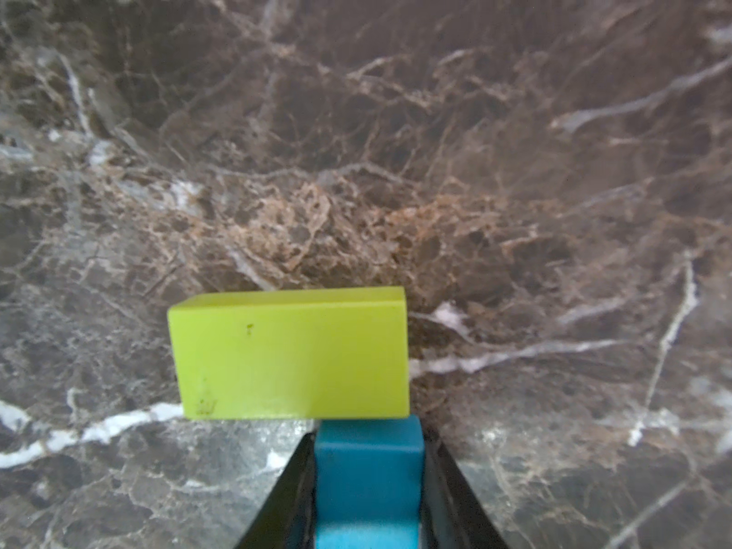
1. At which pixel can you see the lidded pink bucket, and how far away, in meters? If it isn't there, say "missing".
missing
2. depth from camera for the teal blue block
Tell me briefly. If it isn't there, say "missing".
Around 0.077 m.
3. What distance is point (710,507) from the camera at? Tell me briefly.
About 0.094 m from the camera.
